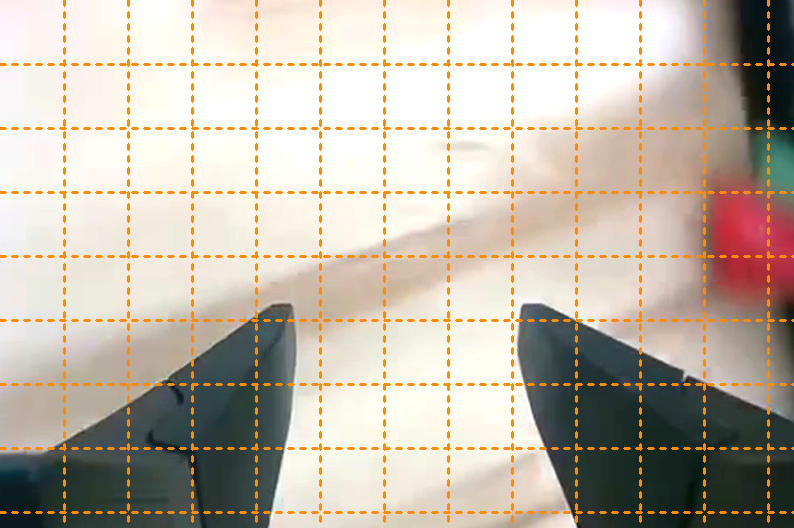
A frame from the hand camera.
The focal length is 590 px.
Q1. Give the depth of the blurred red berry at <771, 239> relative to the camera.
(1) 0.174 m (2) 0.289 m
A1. 1

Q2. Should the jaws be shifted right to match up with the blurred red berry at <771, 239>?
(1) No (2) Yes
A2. 2

